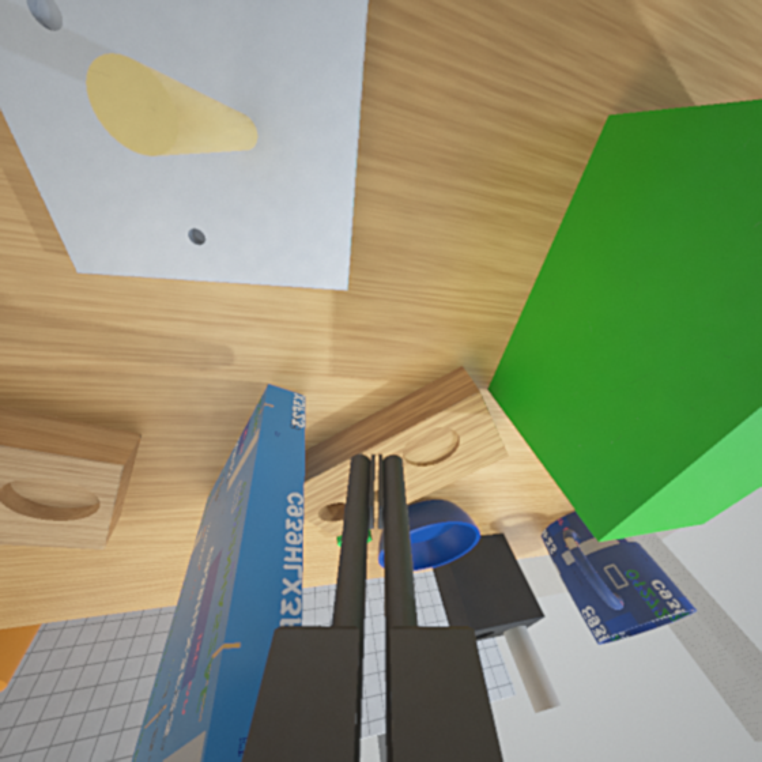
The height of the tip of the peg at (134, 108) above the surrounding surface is 7 cm.
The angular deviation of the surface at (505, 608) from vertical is 0 degrees.
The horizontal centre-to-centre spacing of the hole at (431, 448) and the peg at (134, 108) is 15 cm.
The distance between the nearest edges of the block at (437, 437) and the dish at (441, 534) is 4 cm.
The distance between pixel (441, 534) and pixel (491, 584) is 6 cm.
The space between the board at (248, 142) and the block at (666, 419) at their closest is 9 cm.
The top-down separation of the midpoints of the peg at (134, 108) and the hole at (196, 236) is 3 cm.
